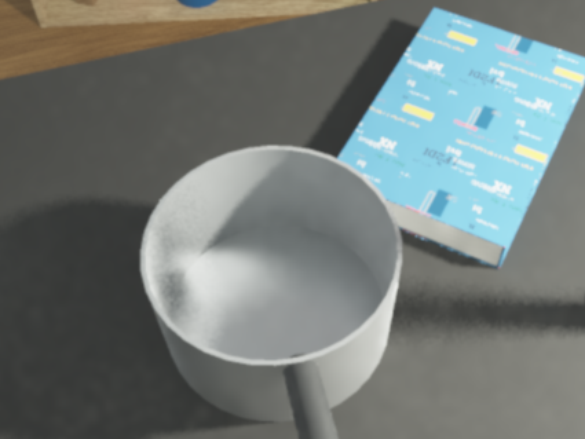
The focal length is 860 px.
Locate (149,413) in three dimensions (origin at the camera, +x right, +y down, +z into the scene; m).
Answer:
(-0.099, 0.135, 0.598)

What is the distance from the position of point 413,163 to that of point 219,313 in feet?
0.632

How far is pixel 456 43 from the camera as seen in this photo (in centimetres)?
75.4

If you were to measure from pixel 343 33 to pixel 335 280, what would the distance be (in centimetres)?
27.3

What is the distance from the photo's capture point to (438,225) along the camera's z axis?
2.147ft

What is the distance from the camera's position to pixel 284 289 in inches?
25.49

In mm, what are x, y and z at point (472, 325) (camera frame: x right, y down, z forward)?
(133, 78, 629)

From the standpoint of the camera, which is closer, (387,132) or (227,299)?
(227,299)

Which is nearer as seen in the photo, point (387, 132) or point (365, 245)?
point (365, 245)

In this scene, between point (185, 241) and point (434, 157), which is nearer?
point (185, 241)

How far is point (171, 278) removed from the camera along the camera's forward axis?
63.2 centimetres

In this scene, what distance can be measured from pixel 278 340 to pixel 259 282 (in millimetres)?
51

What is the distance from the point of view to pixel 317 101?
0.762 meters

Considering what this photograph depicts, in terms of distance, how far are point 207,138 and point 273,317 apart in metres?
0.187

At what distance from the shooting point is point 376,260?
24.99 inches

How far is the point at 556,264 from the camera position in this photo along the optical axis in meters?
0.657

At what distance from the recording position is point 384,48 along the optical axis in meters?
0.798
